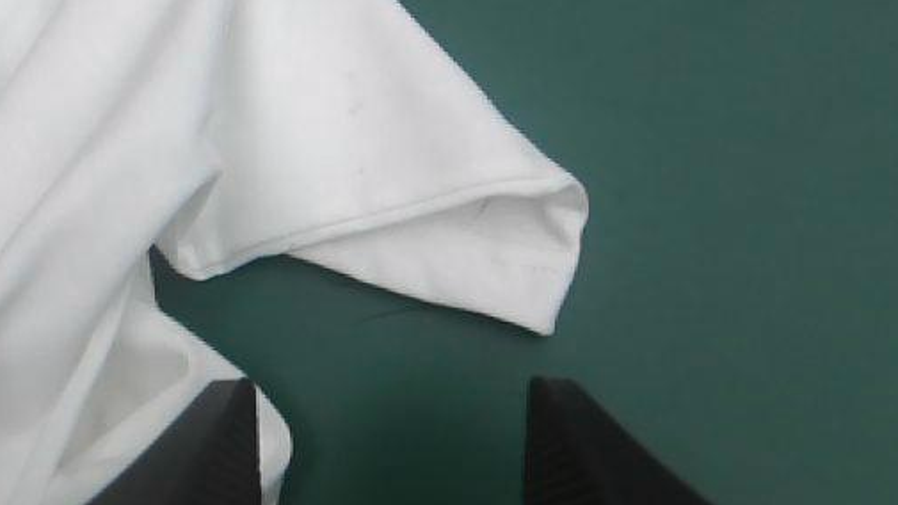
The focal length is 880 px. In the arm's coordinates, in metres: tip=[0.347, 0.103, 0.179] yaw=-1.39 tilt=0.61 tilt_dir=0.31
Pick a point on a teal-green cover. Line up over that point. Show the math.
Teal-green cover: pixel (731, 91)
Spot straight below the gripper: (413, 438)
Gap right in the picture ≈ 0.082 m
Gap up in the picture ≈ 0.090 m
Picture right, in the arm's axes = (cos(yaw), sin(yaw)) = (cos(-1.39), sin(-1.39)) = (0.180, -0.984)
Picture up, in the arm's axes = (-sin(yaw), cos(yaw)) = (0.984, 0.180)
Move = gap right * picture right + gap up * picture up = 0.082 * (0.180, -0.984) + 0.090 * (0.984, 0.180) = (0.103, -0.064) m
New position = tip + move = (0.347, 0.103) + (0.103, -0.064) = (0.450, 0.039) m
Length of the move = sqrt(0.103^2 + (-0.064)^2) = 0.121 m
Already lined up (within 0.02 m)? 0.121 >= 0.02, so no
